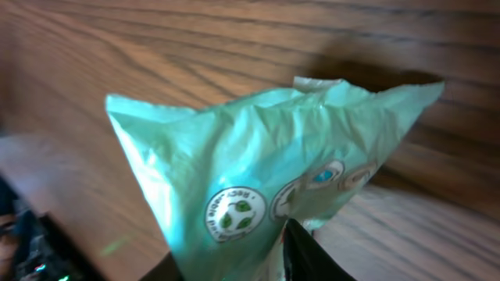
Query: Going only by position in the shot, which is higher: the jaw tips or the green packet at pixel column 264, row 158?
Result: the green packet at pixel column 264, row 158
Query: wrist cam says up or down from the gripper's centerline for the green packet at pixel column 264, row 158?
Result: up
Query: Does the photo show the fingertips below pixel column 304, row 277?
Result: no
